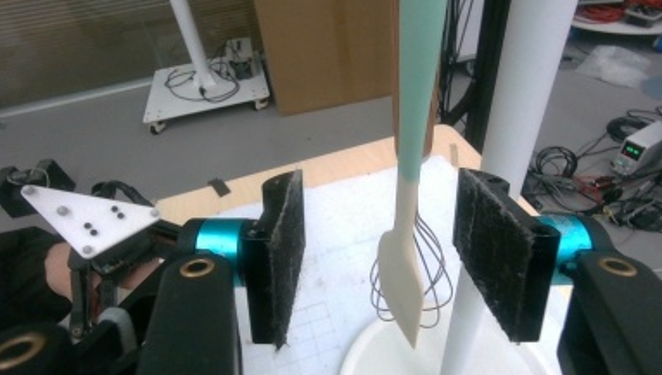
**Question:** Under 50 centimetres from the camera, pixel 132,235?
**Answer:** Yes

**Question:** Is pixel 543,127 nearer to the camera than pixel 59,104, or the other way round?
**Answer:** Pixel 543,127

**Question:** Distance of pixel 267,362 from the lens?
**Answer:** About 41.1 centimetres

**Question:** Which sits further from the lens, pixel 132,241 or pixel 536,73?
**Answer:** Pixel 132,241

**Question:** Can you tell how far pixel 70,158 is from the camera?
**Answer:** About 194.8 centimetres

**Question:** Find the real distance, not the image one, between pixel 59,104 and pixel 543,127.
**Answer:** About 281.9 centimetres

